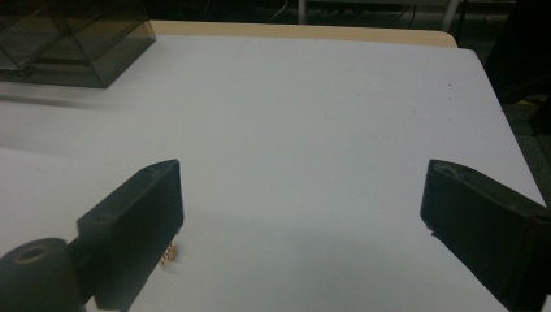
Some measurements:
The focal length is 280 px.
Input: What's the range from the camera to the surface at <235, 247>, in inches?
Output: 7.9 in.
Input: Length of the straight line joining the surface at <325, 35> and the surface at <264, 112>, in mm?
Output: 210 mm.
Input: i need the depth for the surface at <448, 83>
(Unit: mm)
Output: 330 mm.
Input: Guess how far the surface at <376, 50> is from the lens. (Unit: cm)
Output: 39.1 cm.
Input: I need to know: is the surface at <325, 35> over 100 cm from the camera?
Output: No.
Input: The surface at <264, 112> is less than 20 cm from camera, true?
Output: No.
